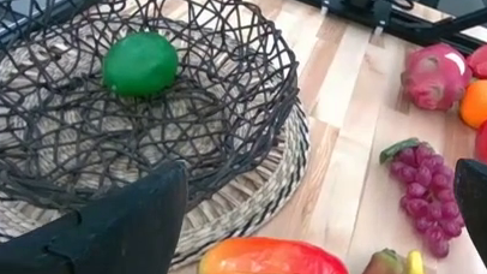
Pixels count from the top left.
[request] Which way should I jog the tool to line it up with the green fruit at column 142, row 57, left or right?
[reply] left
[request] How far forward must the end effector still travel before its fingertips draw level with the green fruit at column 142, row 57? A rough figure will do.
[reply] 12 inches
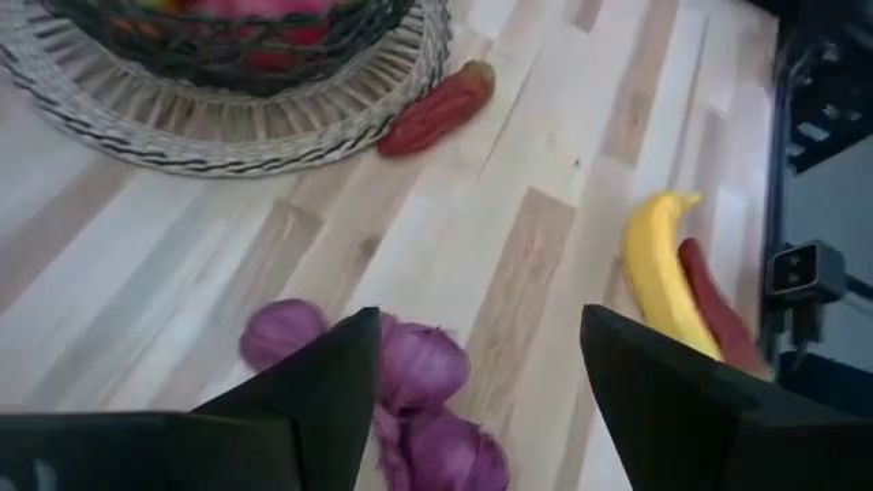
[request] Which way should I jog the tool to line it up with the banana, left or right?
[reply] right
[request] How far forward must the end effector still travel before its fingertips draw level with the banana? A rough figure will do.
[reply] 8 inches
